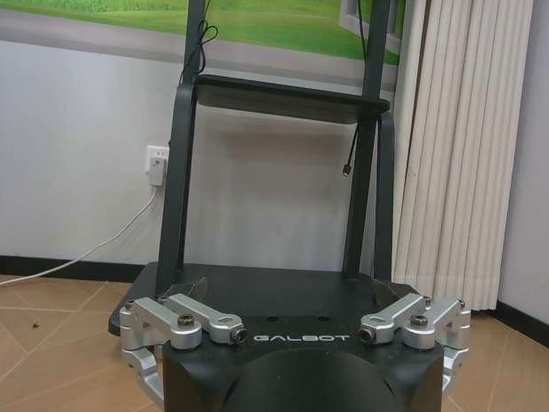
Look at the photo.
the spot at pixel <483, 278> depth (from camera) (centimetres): 108.0
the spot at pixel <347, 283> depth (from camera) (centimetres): 103.2
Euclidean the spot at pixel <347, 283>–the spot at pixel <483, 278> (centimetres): 43.7
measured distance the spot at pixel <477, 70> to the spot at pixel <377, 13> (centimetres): 33.9
